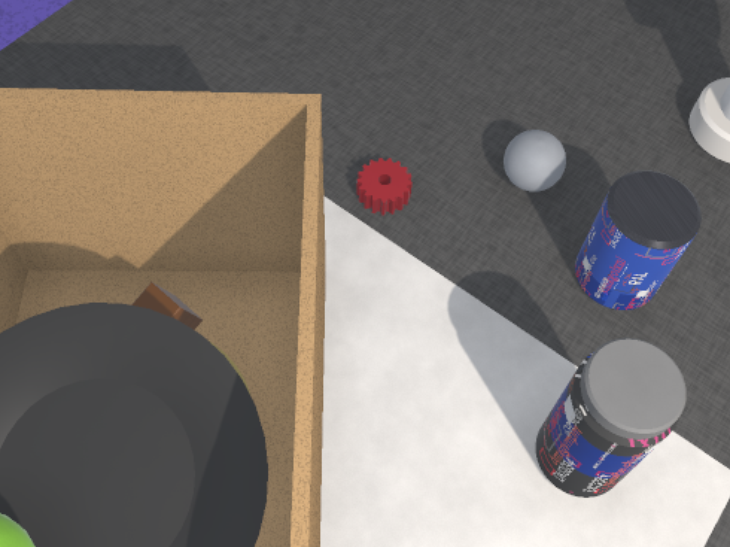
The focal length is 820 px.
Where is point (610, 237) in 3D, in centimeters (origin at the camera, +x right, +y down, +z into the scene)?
(19.3, -2.8, 63.6)

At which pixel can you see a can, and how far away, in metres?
(636, 239), 0.614 metres

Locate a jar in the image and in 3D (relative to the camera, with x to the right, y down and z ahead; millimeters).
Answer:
[610, 416], at (151, 88, 501)

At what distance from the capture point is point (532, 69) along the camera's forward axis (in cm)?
84.3

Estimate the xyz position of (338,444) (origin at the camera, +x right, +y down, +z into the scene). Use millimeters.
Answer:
(-20, 133, 641)

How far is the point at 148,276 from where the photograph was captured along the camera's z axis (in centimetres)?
70.6

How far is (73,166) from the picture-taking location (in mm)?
580

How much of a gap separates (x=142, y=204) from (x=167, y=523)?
24.6 cm

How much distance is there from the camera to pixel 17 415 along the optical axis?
1.642ft

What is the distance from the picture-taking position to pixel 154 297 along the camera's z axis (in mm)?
593

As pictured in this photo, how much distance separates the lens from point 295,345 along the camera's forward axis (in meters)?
0.678

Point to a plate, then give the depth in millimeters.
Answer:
[103, 477], 491 millimeters

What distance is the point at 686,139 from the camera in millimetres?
802

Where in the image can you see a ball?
(534, 160)

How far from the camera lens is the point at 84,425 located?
498mm
